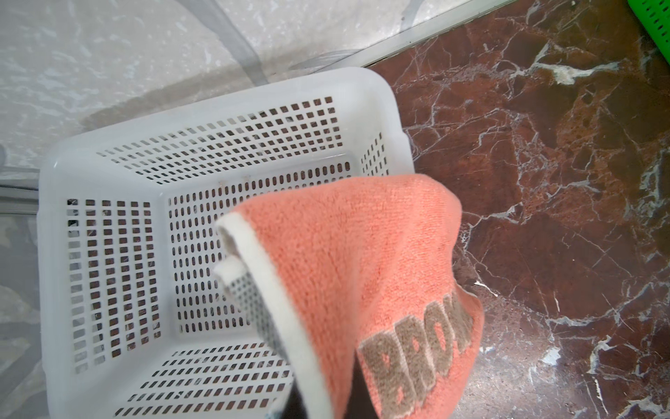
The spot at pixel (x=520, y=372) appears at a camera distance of 258 millimeters.
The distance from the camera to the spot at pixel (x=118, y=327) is 262 millimeters.
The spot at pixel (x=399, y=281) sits 129 millimeters from the camera.
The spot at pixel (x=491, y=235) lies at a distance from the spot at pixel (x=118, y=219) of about 436 millimeters.
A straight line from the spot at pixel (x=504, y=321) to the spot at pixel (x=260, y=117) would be 329 millimeters long.
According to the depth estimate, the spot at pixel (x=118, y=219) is 277 millimeters from the camera.
